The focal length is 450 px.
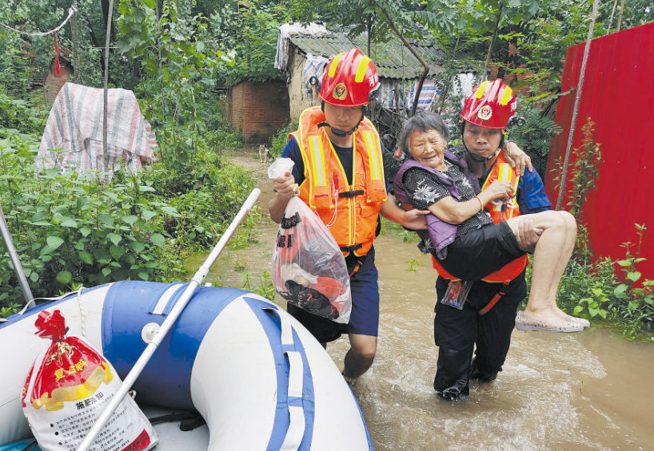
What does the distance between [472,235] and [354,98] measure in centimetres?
82

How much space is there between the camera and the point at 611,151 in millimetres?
3785

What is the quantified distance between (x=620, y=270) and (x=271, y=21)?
15.3 m

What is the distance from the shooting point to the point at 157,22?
5168 millimetres

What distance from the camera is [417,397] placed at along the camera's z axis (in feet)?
8.99

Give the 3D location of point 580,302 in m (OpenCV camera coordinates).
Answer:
(2.08, 0.63, 3.68)

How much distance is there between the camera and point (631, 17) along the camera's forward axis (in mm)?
5312

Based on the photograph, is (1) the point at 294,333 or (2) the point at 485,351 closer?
(1) the point at 294,333

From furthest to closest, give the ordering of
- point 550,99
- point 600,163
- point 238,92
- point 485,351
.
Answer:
point 238,92
point 550,99
point 600,163
point 485,351

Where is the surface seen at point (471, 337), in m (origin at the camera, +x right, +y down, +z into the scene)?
(0.80, 0.62, 2.49)

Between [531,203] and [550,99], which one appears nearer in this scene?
[531,203]

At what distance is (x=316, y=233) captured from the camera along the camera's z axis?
79.5 inches

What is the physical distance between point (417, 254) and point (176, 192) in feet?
10.4

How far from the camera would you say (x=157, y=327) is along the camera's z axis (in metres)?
1.95

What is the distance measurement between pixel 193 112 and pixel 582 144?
468 cm

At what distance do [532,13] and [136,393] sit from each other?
4.25 metres

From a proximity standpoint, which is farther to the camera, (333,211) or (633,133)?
(633,133)

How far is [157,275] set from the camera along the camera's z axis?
3.84 m

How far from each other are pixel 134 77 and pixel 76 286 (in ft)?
50.6

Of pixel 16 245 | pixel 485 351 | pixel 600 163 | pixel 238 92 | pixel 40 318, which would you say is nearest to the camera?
pixel 40 318

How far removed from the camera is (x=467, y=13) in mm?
4883

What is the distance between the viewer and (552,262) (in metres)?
1.84

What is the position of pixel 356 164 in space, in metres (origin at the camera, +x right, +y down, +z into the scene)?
(0.14, -0.30, 2.19)
